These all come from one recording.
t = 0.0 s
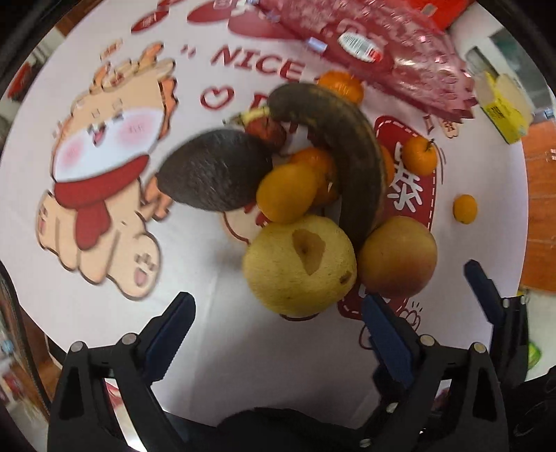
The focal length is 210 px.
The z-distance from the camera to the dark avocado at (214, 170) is 11.8 centimeters.
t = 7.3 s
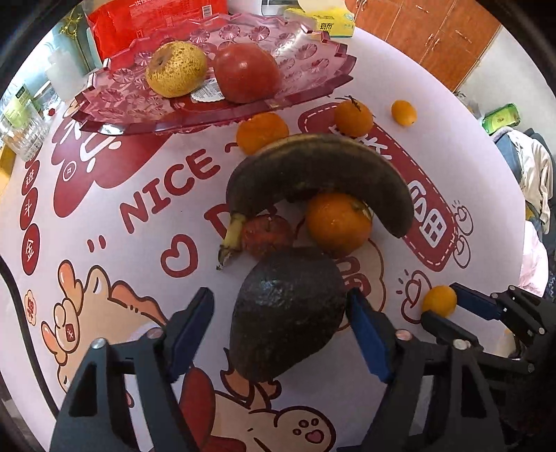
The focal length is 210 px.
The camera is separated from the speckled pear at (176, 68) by 14.1 centimeters.
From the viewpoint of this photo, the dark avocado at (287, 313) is 8.7 centimeters away.
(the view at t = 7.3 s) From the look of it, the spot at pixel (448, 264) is 16.2 centimeters from the camera.
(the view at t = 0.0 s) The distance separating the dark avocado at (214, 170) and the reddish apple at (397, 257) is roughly 12.5 centimeters.
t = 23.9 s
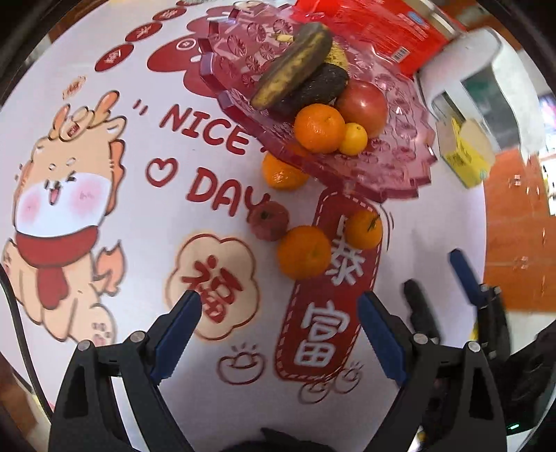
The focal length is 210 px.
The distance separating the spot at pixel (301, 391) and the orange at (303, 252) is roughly 15.7 centimeters.
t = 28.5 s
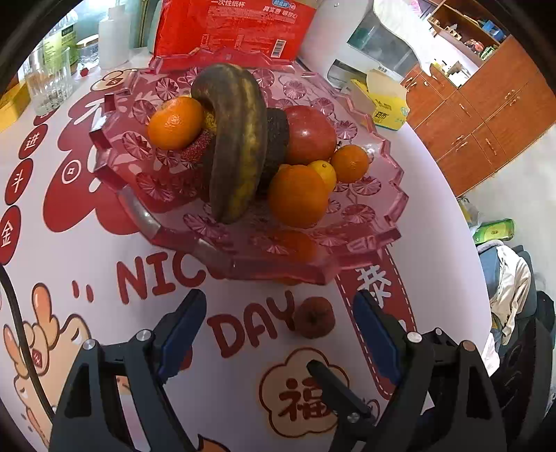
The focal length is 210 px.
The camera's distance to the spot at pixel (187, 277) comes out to 14.5 centimeters.
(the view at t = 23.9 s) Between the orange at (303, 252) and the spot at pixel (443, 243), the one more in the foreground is the orange at (303, 252).
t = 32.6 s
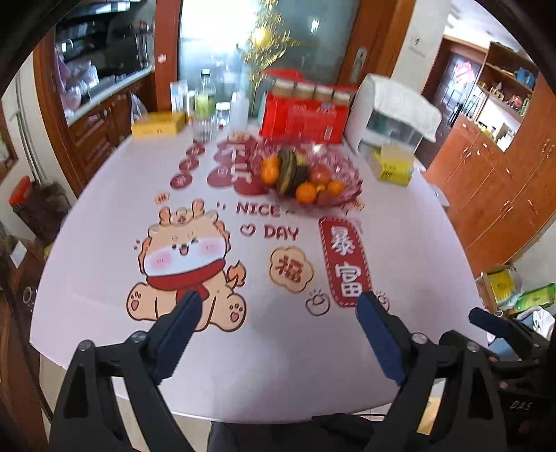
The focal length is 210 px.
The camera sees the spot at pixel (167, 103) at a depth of 61.9 centimeters.
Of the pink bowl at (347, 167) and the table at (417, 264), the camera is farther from the pink bowl.
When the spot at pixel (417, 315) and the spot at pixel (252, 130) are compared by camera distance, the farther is the spot at pixel (252, 130).
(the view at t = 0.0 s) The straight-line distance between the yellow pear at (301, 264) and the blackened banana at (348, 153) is 7.2 centimeters.
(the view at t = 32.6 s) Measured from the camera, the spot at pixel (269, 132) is 61.4 centimeters away.
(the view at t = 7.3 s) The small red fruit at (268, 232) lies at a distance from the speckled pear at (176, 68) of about 18.5 centimeters.
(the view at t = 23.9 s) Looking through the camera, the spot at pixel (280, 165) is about 16.4 centimeters away.
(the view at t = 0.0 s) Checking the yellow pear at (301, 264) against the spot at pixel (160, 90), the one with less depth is the yellow pear at (301, 264).
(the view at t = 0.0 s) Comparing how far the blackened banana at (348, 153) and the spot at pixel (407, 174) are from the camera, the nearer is the blackened banana at (348, 153).
